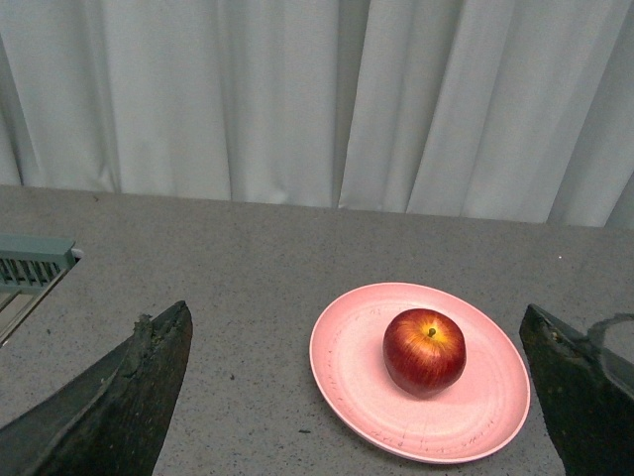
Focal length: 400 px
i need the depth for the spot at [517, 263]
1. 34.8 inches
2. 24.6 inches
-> 2
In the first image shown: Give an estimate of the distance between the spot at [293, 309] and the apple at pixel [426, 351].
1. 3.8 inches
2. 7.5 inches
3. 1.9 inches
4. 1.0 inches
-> 2
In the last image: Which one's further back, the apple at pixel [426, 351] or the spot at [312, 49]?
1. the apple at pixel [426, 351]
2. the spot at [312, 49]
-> 2
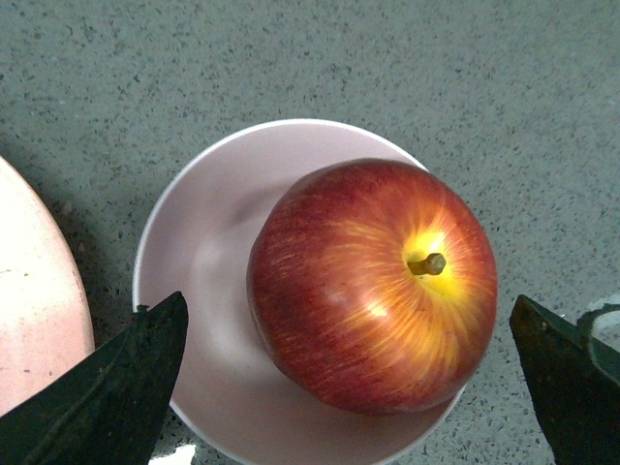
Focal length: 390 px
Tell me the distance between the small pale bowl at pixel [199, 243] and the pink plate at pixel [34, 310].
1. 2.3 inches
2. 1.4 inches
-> 1
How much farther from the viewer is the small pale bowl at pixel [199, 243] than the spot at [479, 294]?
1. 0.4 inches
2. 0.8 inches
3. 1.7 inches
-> 3
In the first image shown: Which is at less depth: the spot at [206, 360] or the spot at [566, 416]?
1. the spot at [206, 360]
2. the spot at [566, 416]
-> 2
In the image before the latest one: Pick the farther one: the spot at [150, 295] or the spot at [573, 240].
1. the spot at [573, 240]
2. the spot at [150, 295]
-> 1
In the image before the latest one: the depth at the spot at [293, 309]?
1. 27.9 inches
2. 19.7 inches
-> 2
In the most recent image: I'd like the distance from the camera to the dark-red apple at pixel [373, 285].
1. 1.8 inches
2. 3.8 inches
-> 2
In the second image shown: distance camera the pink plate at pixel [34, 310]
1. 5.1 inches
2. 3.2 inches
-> 1
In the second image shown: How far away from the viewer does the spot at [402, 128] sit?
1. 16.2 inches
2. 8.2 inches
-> 2
